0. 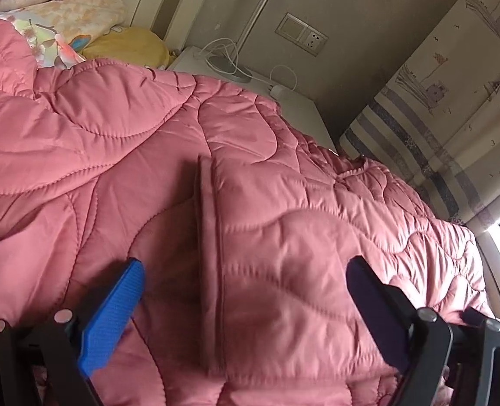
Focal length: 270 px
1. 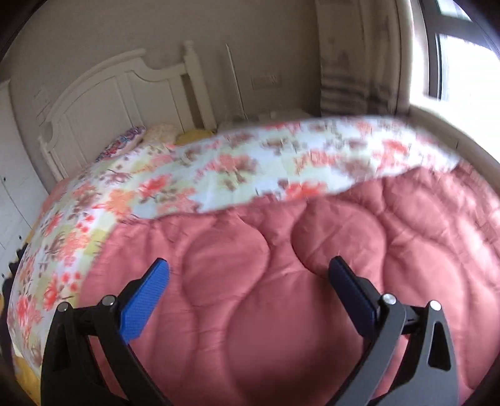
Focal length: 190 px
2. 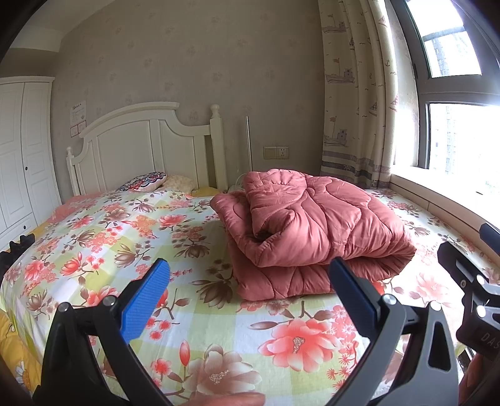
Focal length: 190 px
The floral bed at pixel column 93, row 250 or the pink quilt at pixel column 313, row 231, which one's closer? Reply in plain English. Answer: The pink quilt.
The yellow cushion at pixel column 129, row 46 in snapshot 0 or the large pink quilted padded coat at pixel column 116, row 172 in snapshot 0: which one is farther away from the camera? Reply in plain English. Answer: I think the yellow cushion.
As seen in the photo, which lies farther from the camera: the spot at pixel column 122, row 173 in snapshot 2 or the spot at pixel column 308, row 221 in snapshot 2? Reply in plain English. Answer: The farther one is the spot at pixel column 122, row 173 in snapshot 2.
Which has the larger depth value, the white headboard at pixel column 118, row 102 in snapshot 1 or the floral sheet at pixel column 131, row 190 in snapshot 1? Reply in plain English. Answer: Probably the white headboard.
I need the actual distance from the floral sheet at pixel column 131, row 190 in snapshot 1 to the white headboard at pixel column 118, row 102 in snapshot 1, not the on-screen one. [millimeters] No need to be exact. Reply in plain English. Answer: ~993 millimetres
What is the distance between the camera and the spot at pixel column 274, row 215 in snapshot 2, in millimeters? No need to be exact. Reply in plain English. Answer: Looks like 215 millimetres.
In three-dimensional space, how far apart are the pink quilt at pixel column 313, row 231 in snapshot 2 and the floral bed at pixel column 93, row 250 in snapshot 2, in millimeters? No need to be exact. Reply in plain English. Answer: My estimate is 412 millimetres.
